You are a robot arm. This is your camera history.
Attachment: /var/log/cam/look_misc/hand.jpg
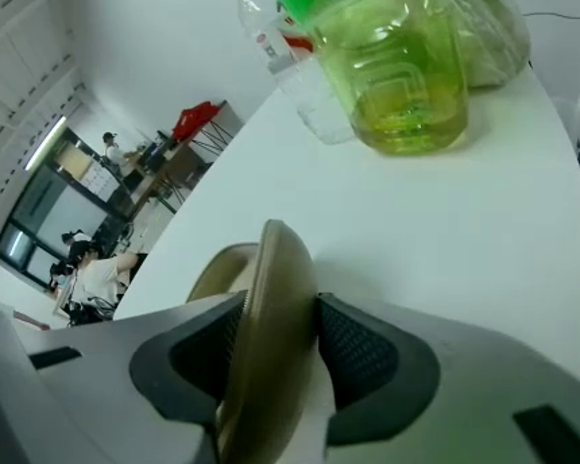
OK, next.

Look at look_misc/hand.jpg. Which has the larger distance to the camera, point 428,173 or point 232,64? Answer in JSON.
{"value": "point 232,64"}
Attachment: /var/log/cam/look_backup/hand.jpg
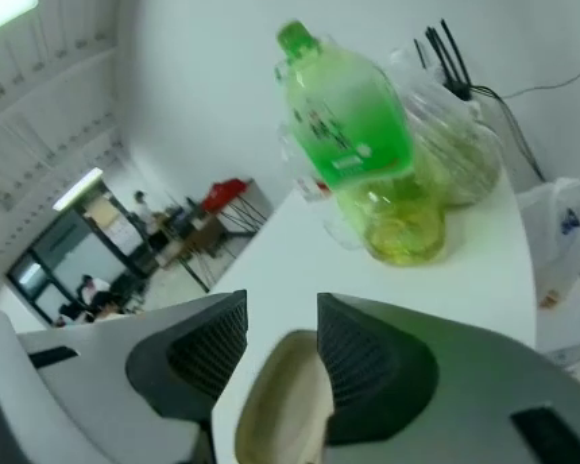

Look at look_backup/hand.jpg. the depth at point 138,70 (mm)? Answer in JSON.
{"value_mm": 1322}
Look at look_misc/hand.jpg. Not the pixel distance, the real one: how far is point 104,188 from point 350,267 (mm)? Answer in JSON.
{"value_mm": 5591}
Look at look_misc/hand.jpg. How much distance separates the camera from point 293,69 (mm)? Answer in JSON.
{"value_mm": 163}
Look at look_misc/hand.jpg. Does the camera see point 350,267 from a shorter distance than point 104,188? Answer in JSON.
{"value": true}
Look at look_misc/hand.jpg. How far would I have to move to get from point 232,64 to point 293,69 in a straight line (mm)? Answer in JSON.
{"value_mm": 1214}
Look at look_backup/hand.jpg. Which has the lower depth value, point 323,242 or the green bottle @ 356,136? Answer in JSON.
{"value": "green bottle @ 356,136"}
